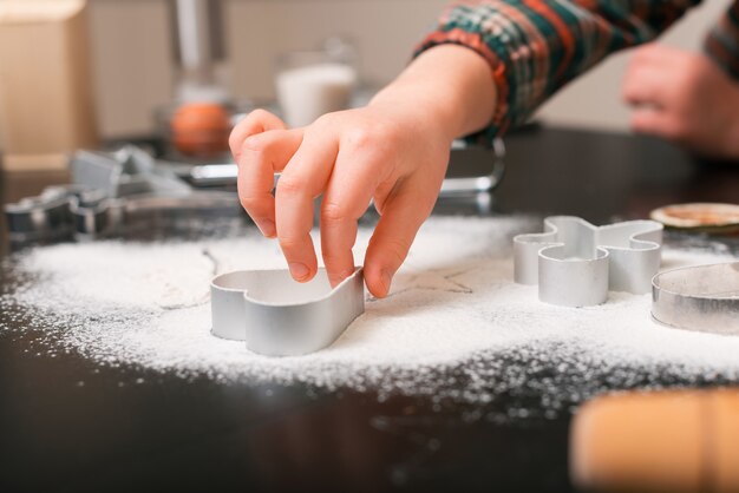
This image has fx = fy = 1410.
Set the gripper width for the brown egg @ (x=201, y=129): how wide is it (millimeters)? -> 47 mm.
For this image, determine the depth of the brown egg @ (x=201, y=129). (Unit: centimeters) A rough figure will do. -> 122 cm.
